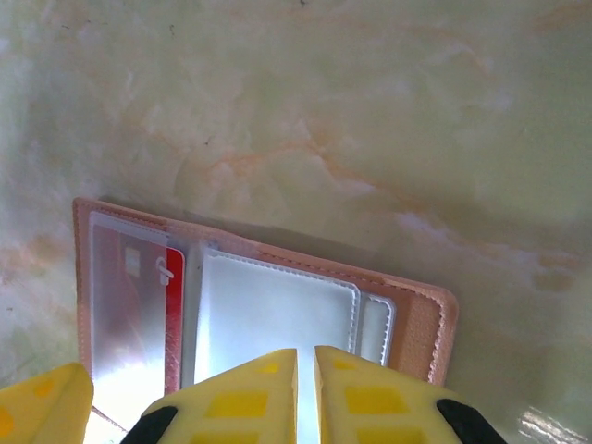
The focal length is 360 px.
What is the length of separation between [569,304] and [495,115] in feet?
0.150

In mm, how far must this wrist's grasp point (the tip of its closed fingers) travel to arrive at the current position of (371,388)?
26

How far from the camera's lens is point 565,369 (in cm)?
8.1

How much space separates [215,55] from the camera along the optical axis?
4.70 inches

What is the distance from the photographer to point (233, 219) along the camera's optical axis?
0.124 metres

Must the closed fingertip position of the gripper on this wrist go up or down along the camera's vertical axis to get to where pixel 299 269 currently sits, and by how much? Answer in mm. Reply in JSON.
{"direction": "up", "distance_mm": 22}

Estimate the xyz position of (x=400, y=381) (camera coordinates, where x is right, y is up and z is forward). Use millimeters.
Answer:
(20, -31, 70)

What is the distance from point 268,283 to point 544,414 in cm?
7.9

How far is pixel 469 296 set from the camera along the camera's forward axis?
90 mm

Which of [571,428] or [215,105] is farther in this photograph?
[215,105]

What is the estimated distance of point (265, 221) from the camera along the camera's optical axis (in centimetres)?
11.8

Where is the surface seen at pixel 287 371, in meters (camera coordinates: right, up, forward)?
(-0.002, -0.032, 0.076)

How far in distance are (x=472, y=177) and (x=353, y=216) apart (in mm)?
32

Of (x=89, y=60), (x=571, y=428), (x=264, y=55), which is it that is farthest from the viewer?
(x=89, y=60)

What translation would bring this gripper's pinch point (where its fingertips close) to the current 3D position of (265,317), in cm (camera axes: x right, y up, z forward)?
(-1.2, 0.5, 2.5)

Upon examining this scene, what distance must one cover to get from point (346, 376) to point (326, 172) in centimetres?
5.6

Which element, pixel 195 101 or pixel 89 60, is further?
pixel 89 60

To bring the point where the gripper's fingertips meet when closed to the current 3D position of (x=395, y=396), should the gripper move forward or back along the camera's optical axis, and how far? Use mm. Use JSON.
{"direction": "back", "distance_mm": 26}

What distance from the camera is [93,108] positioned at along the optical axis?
0.155 m

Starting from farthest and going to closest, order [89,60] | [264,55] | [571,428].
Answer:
[89,60] → [264,55] → [571,428]

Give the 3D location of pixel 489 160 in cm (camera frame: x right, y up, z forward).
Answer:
(4.5, 1.5, 8.4)

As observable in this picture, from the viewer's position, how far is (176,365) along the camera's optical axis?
14.3cm

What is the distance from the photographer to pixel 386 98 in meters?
0.094

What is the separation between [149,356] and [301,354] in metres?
0.075

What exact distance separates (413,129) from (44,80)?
0.578 feet

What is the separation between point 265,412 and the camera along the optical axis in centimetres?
6.3
